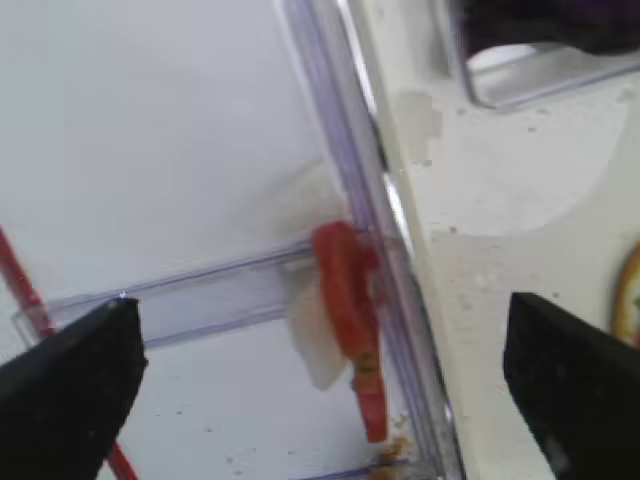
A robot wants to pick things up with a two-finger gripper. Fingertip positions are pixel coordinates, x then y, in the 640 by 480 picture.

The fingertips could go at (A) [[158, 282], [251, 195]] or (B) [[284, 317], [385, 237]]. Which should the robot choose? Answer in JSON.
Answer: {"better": "B", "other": "misses"}

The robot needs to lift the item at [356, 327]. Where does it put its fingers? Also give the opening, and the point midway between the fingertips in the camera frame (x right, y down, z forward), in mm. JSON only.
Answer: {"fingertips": [[279, 329], [405, 319]], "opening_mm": 53, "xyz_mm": [9, 45, 206]}

